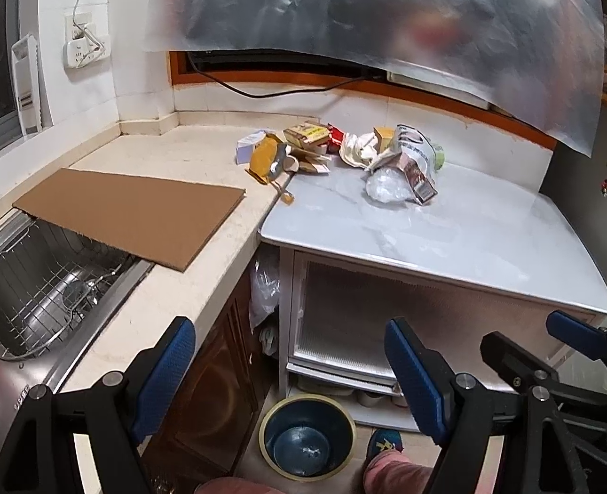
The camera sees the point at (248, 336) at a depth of 49.8 cm.
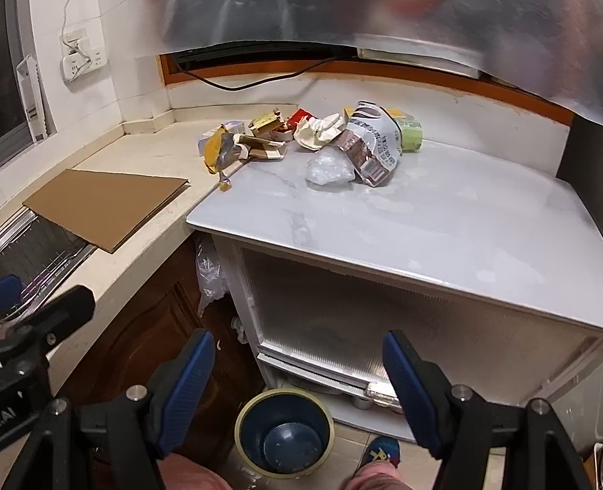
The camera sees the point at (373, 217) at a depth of 34.4 cm.
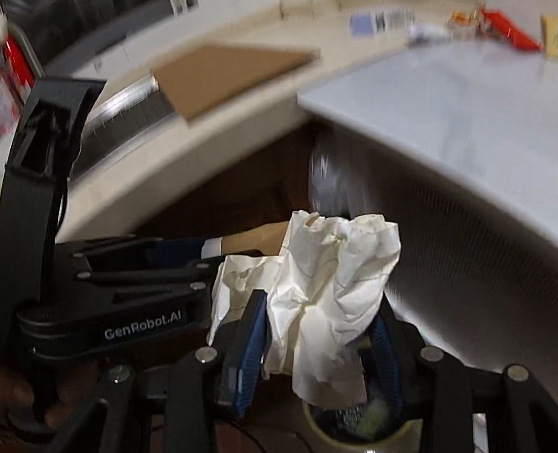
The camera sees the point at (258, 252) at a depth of 19.1 cm.
